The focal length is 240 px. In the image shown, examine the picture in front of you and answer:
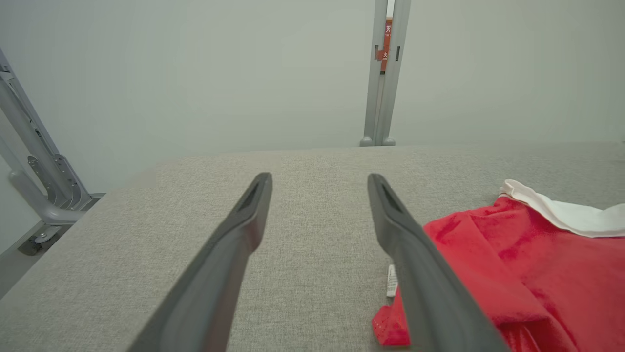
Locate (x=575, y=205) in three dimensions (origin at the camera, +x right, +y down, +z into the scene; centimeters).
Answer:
(31.1, 4.4, 26.4)

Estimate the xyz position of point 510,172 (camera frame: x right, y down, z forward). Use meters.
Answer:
(0.295, 0.007, 0.344)

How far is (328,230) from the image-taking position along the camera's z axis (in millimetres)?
259

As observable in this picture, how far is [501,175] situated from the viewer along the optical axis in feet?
1.106

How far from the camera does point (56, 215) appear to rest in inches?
27.78

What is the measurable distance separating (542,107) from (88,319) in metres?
1.076

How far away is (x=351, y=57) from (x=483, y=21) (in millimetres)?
333

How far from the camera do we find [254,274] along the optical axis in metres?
0.221

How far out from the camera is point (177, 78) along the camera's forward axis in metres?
0.639

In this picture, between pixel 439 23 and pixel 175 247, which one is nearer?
pixel 175 247

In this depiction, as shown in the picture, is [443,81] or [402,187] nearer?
[402,187]

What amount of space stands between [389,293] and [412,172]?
19.9 cm

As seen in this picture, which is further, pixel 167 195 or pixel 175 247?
pixel 167 195

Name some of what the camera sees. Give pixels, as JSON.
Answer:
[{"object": "small white label", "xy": [391, 280]}]

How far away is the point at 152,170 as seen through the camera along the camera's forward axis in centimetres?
40.5

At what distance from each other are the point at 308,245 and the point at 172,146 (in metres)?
0.680

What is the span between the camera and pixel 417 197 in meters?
0.299

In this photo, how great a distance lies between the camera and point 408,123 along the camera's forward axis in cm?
72.0
